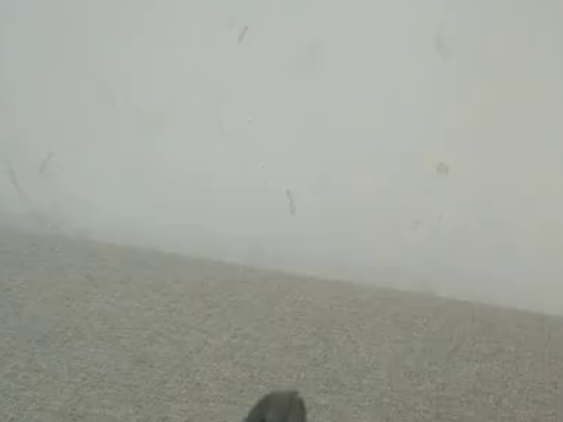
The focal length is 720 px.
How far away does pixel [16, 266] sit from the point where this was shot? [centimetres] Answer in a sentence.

By my estimate, pixel [16, 266] is 49 centimeters from the camera.

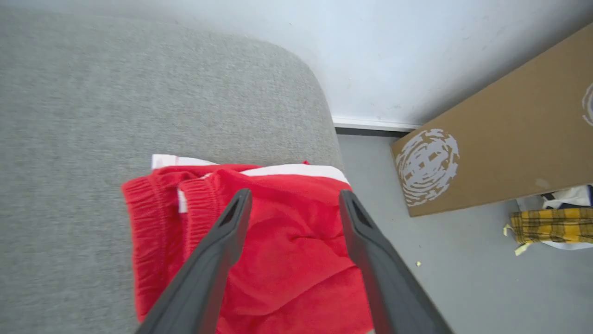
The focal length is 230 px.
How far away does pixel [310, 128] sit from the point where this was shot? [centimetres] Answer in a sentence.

By my estimate, pixel [310, 128] is 27 centimeters from the camera.

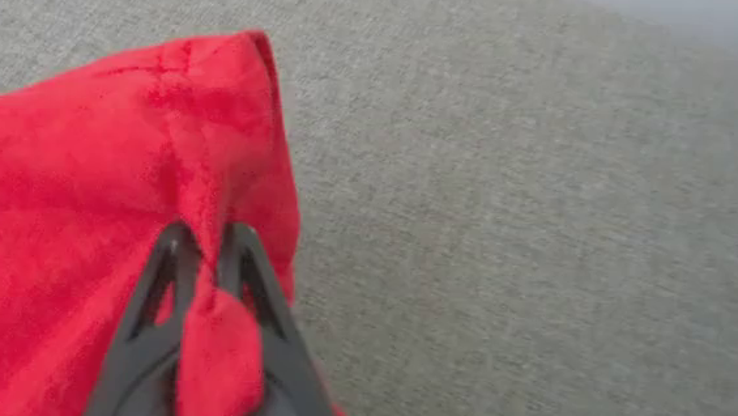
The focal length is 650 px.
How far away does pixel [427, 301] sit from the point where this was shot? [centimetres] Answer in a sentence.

By my estimate, pixel [427, 301] is 20 centimeters from the camera.

